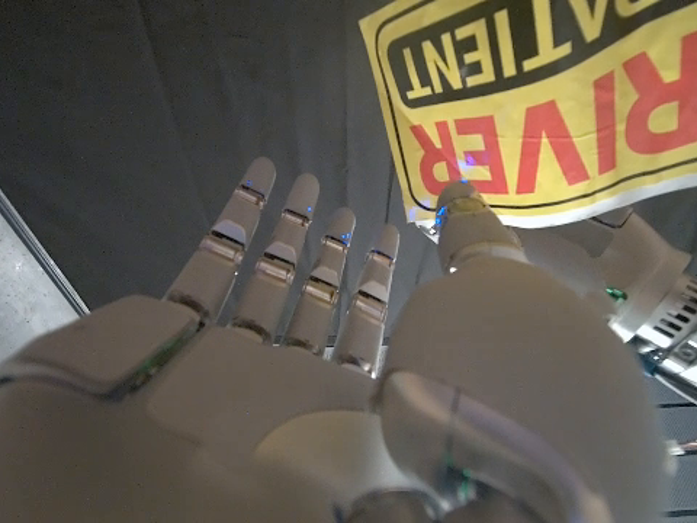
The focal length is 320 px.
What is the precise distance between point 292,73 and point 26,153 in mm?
499

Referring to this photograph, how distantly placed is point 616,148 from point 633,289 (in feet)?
0.357

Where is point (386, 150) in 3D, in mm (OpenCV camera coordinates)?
(66, -182, 589)

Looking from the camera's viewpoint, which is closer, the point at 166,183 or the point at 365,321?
the point at 365,321

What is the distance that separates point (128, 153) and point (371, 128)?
433 mm

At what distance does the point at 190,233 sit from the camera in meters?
0.667

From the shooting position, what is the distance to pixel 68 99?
1.640 ft

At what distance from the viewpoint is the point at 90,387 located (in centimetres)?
4.9

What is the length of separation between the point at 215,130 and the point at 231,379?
574 mm

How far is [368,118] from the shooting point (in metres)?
0.554

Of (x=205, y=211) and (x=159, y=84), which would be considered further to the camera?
(x=205, y=211)

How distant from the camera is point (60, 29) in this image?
0.447 meters

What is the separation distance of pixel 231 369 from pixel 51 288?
107.5 centimetres

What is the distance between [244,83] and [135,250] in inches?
16.80

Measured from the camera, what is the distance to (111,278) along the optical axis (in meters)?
0.729

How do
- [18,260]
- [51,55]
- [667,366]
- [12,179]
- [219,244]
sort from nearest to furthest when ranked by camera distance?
[219,244] → [667,366] → [51,55] → [12,179] → [18,260]

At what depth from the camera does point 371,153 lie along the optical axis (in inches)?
23.20

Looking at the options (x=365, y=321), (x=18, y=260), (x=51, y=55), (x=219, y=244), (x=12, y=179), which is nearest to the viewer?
(x=219, y=244)

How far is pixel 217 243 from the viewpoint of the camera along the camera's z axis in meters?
0.104

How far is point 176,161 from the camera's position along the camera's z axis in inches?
22.58

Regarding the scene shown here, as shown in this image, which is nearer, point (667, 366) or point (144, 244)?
point (667, 366)

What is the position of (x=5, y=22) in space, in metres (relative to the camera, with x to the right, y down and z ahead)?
(-0.489, -0.314, 0.436)

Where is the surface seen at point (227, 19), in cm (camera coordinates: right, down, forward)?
(-17.3, -31.7, 45.7)
